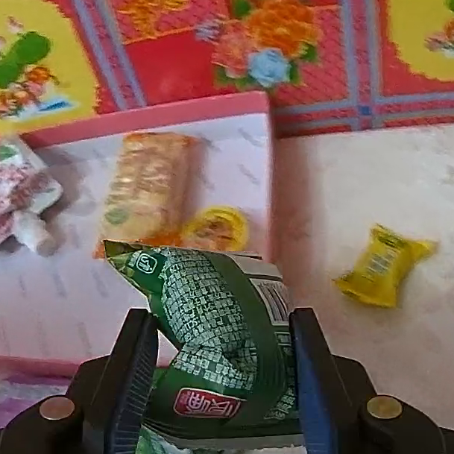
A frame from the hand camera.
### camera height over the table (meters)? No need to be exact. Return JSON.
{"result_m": 0.18}

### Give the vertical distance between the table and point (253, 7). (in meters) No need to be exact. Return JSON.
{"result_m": 0.09}

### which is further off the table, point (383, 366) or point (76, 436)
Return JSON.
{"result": "point (76, 436)"}

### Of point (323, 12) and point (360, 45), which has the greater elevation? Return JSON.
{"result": "point (323, 12)"}

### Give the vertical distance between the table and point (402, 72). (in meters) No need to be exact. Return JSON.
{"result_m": 0.03}

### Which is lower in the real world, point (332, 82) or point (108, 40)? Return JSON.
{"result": "point (332, 82)"}

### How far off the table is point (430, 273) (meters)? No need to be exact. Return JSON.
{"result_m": 0.00}

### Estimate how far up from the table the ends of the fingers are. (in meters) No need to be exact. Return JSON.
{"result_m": 0.06}

